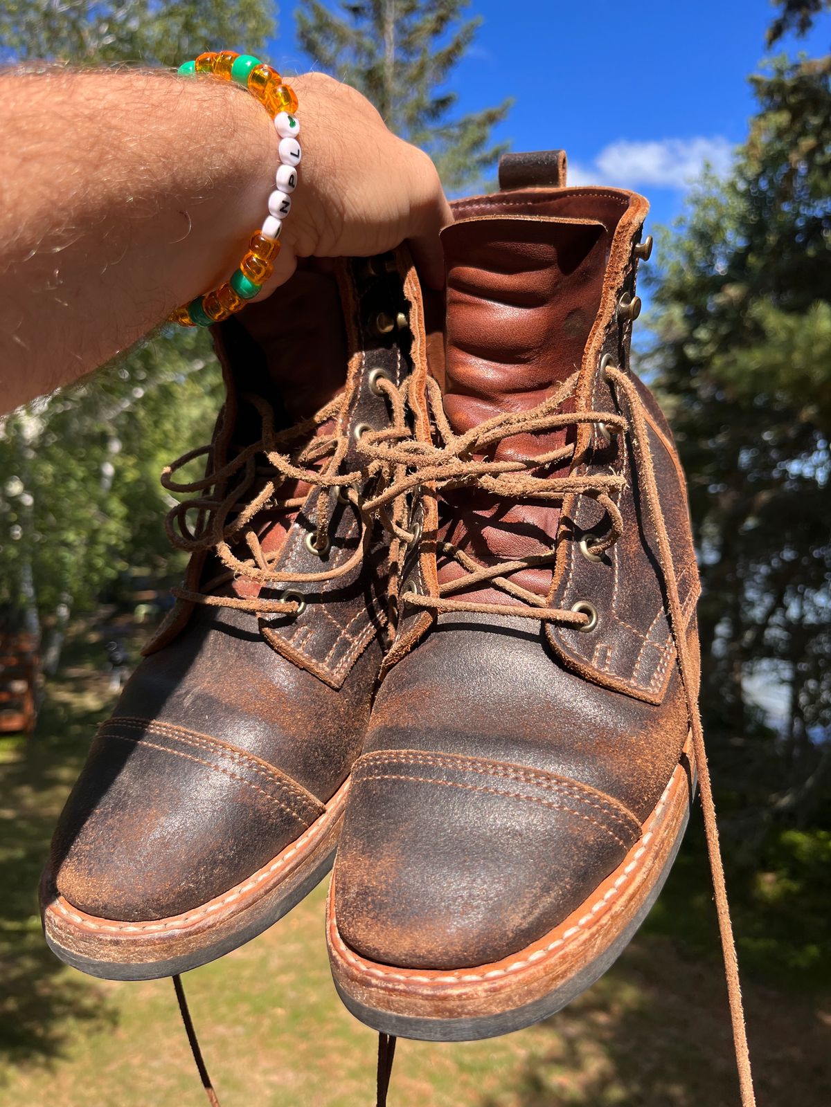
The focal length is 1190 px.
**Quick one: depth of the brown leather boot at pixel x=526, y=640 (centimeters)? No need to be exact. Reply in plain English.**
The brown leather boot at pixel x=526, y=640 sits 34cm from the camera.

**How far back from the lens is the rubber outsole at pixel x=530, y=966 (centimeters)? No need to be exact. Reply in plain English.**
The depth of the rubber outsole at pixel x=530, y=966 is 30cm.

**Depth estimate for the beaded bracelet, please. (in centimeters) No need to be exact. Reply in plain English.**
In camera coordinates, the beaded bracelet has a depth of 32cm.

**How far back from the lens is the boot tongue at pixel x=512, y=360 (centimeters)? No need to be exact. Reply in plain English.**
From the lens, the boot tongue at pixel x=512, y=360 is about 36cm away.

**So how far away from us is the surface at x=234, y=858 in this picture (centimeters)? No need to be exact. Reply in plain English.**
The z-distance from the camera to the surface at x=234, y=858 is 34cm.

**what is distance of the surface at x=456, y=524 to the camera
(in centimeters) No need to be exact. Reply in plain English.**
The z-distance from the camera to the surface at x=456, y=524 is 37cm.

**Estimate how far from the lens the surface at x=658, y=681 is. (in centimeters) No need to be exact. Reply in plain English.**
The z-distance from the camera to the surface at x=658, y=681 is 34cm.

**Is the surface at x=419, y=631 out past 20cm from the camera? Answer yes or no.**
yes

